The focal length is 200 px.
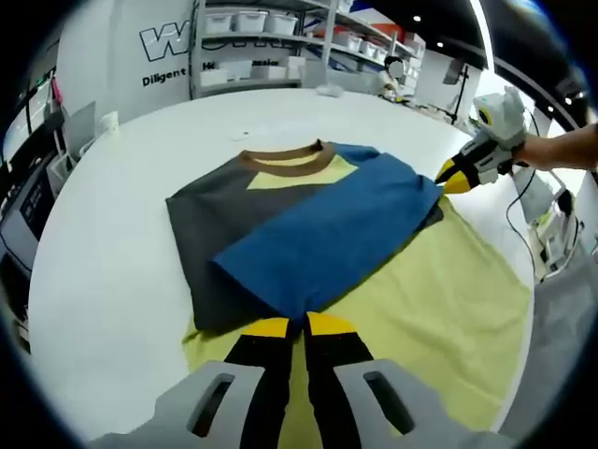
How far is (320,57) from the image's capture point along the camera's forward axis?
221.8 centimetres

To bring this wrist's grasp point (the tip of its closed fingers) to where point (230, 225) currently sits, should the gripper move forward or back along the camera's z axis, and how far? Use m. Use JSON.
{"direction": "forward", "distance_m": 0.043}

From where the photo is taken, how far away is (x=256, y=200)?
0.642ft

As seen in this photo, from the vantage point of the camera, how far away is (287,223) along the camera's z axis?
0.162 metres

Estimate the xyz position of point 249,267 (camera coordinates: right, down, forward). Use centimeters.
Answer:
(-3.6, 2.9, 12.9)

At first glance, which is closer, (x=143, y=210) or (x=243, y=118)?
(x=143, y=210)

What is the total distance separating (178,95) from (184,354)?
99.89 inches

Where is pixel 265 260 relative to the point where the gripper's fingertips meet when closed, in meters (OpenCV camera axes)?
(-0.023, -0.025, 0.010)

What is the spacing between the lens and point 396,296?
0.471ft

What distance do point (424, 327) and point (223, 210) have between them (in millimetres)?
208

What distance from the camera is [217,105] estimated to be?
0.535m

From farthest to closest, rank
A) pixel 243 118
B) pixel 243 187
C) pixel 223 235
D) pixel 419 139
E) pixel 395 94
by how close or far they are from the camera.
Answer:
pixel 395 94 → pixel 419 139 → pixel 243 118 → pixel 243 187 → pixel 223 235

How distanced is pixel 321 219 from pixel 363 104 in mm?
855

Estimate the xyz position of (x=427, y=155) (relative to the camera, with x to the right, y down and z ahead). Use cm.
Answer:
(30.7, -16.9, 39.8)

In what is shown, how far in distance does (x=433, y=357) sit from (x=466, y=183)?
22.3 centimetres

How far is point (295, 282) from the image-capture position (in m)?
0.130

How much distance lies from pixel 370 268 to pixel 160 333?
17.3cm

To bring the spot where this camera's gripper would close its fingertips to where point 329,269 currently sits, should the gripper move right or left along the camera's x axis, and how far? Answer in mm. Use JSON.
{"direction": "right", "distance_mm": 23}

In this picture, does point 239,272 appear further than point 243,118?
No

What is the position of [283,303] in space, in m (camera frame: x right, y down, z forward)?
(-0.012, 0.049, 0.117)

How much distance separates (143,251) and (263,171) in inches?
6.46

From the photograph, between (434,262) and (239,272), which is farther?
(434,262)

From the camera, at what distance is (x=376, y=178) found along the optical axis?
0.246 meters

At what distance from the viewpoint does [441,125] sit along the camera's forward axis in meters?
0.936

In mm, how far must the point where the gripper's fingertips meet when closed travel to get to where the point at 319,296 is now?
14

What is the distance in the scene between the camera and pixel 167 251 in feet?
0.487

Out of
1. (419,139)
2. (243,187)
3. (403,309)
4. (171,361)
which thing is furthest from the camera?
(419,139)
